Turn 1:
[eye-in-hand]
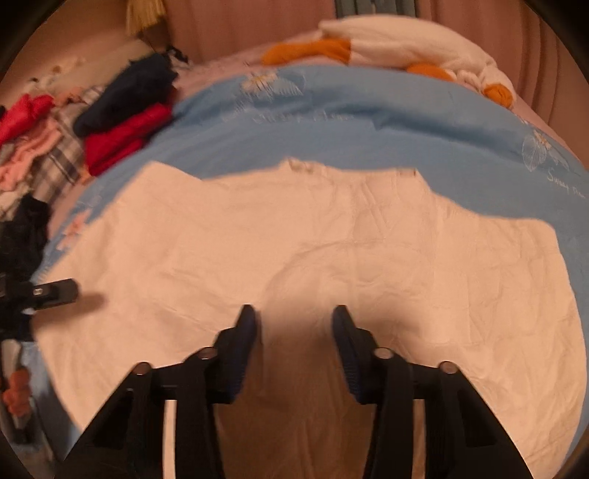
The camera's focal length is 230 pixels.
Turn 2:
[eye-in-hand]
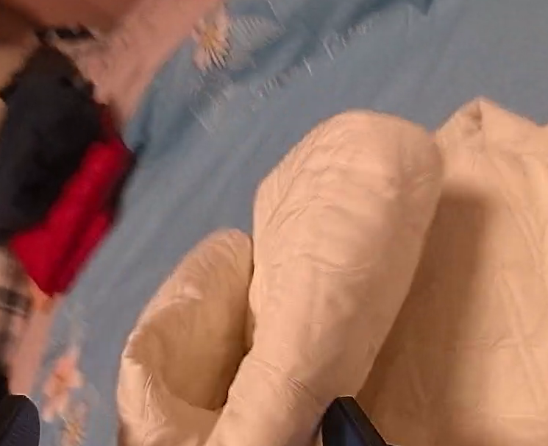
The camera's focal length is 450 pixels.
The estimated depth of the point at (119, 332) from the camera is 45.9cm.
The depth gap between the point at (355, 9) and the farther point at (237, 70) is 10.1cm.
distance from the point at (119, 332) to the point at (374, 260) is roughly 40.2cm
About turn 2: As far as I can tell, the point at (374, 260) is 12.3cm from the camera.
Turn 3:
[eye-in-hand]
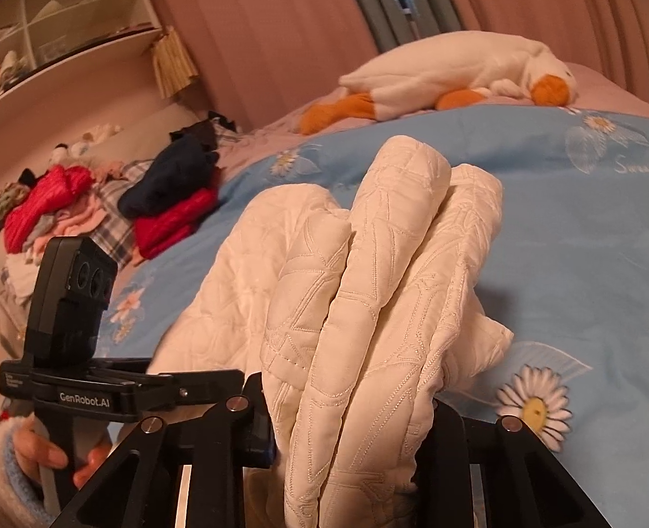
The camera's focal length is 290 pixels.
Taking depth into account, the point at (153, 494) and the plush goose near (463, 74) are 69.0cm apart.
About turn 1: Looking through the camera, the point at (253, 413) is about 10.1cm away.
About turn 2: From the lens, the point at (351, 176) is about 13.3cm away.
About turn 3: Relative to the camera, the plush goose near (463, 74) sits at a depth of 45.9cm.
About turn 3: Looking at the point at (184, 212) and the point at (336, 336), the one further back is the point at (184, 212).
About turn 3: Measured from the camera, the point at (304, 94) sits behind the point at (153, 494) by 121.8cm.
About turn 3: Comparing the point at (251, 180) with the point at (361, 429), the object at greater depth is the point at (251, 180).
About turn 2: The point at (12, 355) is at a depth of 73.9cm.
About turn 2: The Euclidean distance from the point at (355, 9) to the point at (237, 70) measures 15.3cm.
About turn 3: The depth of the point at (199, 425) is 6.8cm.
